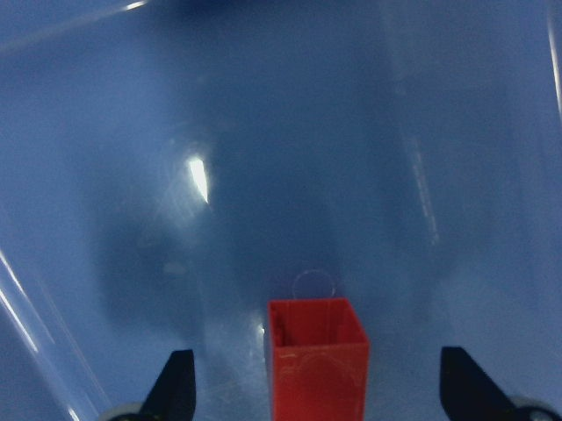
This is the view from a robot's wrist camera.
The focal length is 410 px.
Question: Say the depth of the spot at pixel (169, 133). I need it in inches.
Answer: Looks like 5.3 in.

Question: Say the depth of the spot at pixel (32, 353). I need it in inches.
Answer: Looks like 5.9 in.

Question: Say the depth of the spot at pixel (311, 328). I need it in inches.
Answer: Looks like 6.0 in.

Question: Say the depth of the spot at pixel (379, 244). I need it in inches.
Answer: Looks like 6.0 in.

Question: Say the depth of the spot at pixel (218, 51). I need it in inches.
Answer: Looks like 5.1 in.

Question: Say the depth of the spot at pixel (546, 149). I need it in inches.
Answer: Looks like 5.9 in.

